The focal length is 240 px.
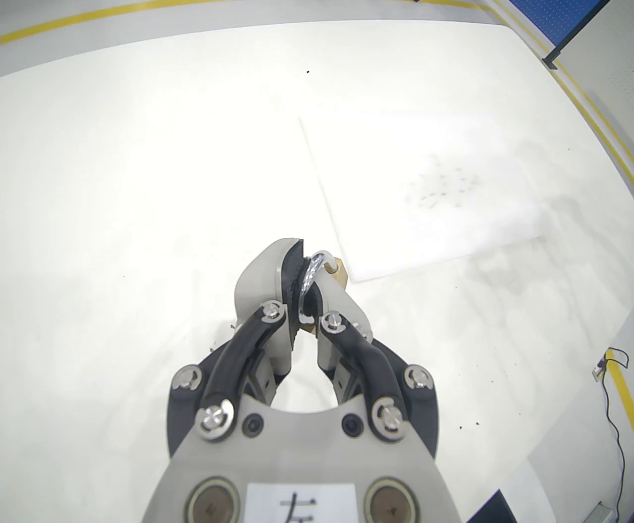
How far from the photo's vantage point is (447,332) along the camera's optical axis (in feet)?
0.77

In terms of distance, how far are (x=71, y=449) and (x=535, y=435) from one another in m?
0.43

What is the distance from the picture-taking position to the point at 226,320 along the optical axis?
7.73 inches

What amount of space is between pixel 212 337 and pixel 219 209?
113mm

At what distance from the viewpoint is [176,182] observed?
0.710 ft

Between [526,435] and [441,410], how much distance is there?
11.7 cm

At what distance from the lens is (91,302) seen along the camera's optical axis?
0.585ft

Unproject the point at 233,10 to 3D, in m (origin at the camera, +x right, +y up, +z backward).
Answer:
(-0.473, 1.599, -1.385)

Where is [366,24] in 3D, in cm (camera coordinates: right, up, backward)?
(9.1, 37.0, -34.5)

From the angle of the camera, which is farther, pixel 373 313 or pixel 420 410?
pixel 373 313

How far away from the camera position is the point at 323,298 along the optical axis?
4.04 inches

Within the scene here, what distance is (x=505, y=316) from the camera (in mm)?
255

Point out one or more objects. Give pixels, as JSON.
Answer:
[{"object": "lock", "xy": [342, 276]}]

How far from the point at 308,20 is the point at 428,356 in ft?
6.86

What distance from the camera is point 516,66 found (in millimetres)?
410

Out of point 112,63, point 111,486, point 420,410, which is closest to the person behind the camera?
point 420,410

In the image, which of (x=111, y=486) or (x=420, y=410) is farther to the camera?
(x=111, y=486)

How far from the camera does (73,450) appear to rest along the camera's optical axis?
15.2cm
